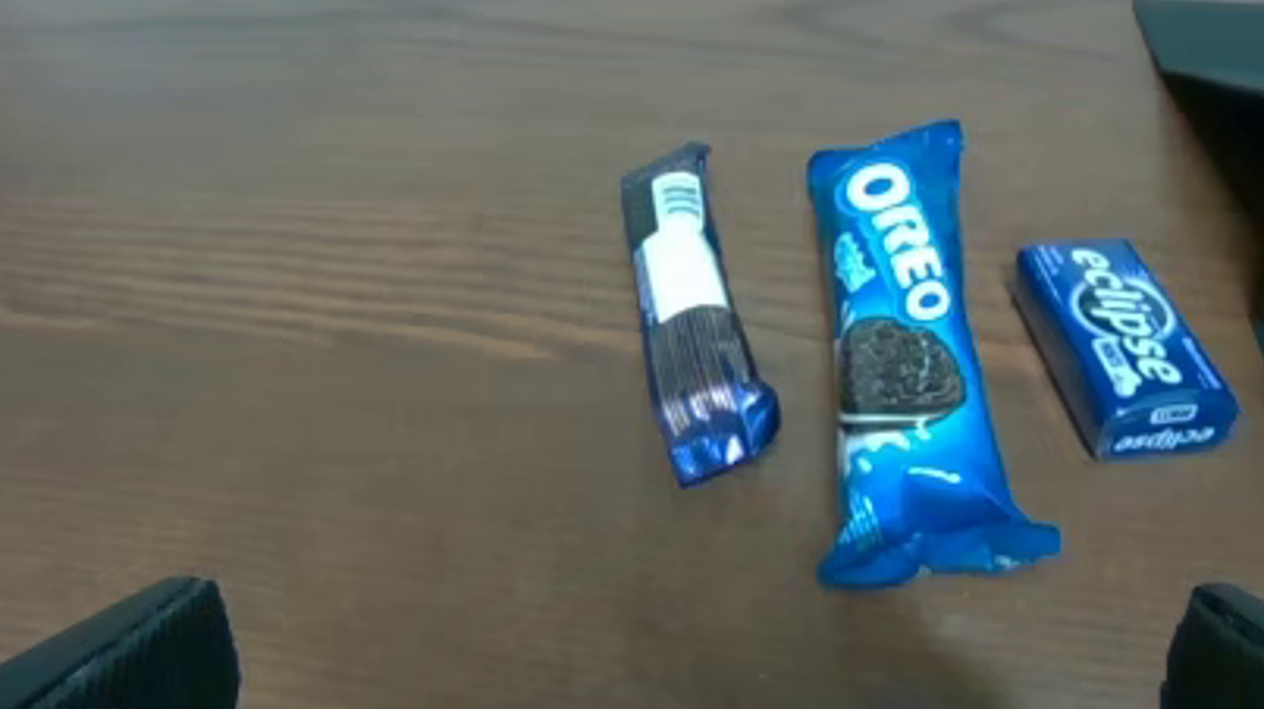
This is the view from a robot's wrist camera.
Along the camera's viewing axis, the small blue Eclipse box is twenty-nine centimetres out.
The breadth of the small blue Eclipse box is about four centimetres.
